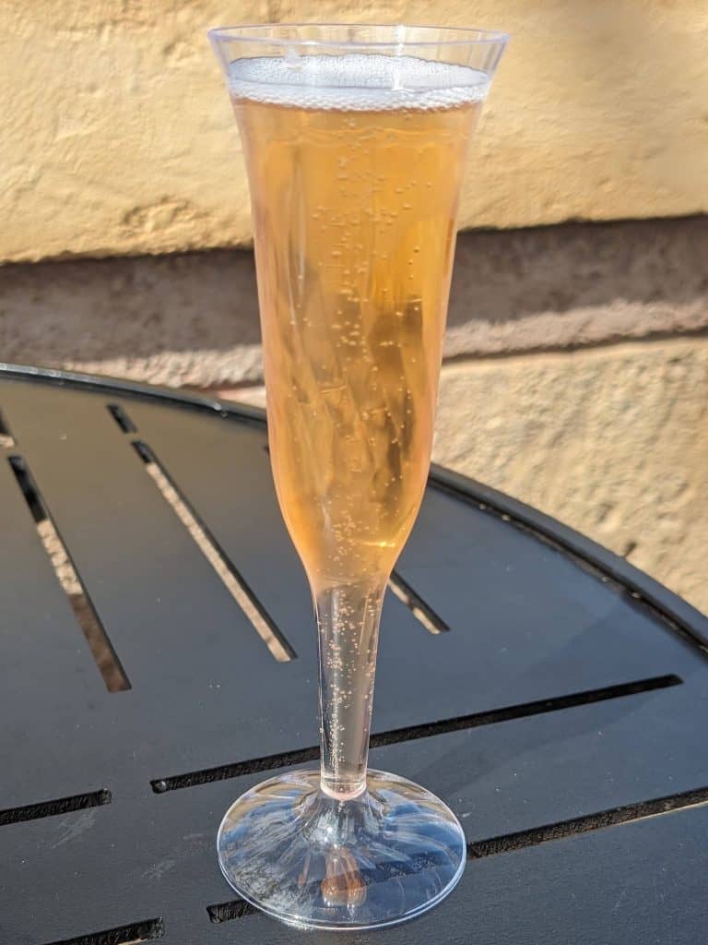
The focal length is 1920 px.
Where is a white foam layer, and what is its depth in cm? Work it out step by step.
Position in the image: (356, 82)
Opposite edges: (228, 78), (488, 86)
Span in pixels = sqrt((488 - 228)^2 + (86 - 78)^2) = 260 px
Actual span: about 4.8 cm
Depth = focal length * actual span / span in pixels = 1920 * 4.8 / 260 = 35.4 cm
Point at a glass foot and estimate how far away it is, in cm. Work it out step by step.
Position in the image: (341, 851)
Opposite edges: (217, 844), (466, 855)
Span in pixels = sqrt((466 - 217)^2 + (855 - 844)^2) = 249 px
Actual span: about 5.2 cm
Depth = focal length * actual span / span in pixels = 1920 * 5.2 / 249 = 40.1 cm
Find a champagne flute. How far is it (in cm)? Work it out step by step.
Position in the image: (348, 421)
Opposite edges: (342, 923), (355, 30)
Span in pixels = sqrt((355 - 342)^2 + (923 - 30)^2) = 893 px
Actual span: about 17.2 cm
Depth = focal length * actual span / span in pixels = 1920 * 17.2 / 893 = 37.0 cm
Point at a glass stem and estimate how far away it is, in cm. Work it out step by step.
Position in the image: (347, 681)
Opposite edges: (341, 798), (354, 583)
Span in pixels = sqrt((354 - 341)^2 + (798 - 583)^2) = 215 px
Actual span: about 4.5 cm
Depth = focal length * actual span / span in pixels = 1920 * 4.5 / 215 = 40.2 cm
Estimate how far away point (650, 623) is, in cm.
47.7
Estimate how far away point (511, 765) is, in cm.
41.7
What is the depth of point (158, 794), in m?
0.406
